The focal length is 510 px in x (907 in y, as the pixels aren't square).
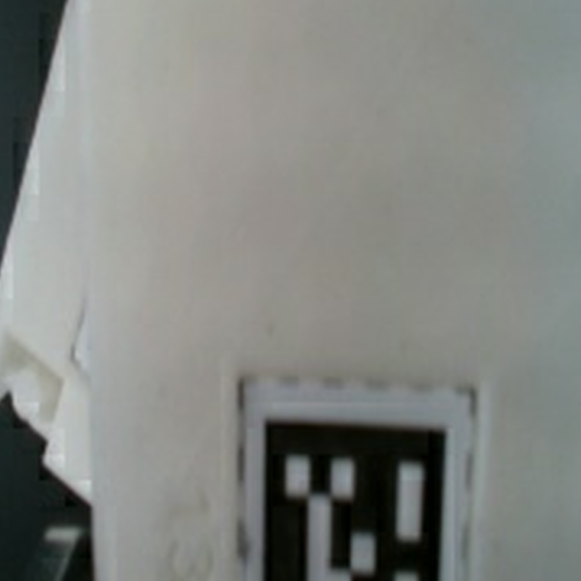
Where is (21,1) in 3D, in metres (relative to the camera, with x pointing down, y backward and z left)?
(-0.071, -0.228, 0.118)

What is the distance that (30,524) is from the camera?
252 millimetres

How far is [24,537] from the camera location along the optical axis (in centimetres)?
25.3

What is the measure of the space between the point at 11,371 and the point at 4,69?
0.488ft

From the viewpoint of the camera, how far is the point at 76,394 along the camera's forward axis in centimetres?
11.3

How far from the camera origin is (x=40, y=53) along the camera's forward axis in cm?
23.1

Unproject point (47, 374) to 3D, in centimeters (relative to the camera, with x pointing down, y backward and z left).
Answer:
(1.0, -11.5, 5.4)

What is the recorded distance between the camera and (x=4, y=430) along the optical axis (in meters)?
0.247

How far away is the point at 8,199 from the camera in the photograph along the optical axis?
23.7 centimetres

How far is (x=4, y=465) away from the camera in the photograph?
249 mm

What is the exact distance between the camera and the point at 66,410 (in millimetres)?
114

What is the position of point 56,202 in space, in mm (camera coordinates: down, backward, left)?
(-10, -109, 49)

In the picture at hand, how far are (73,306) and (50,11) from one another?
150 millimetres

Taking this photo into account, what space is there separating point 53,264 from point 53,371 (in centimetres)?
1.4

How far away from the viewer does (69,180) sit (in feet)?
0.354
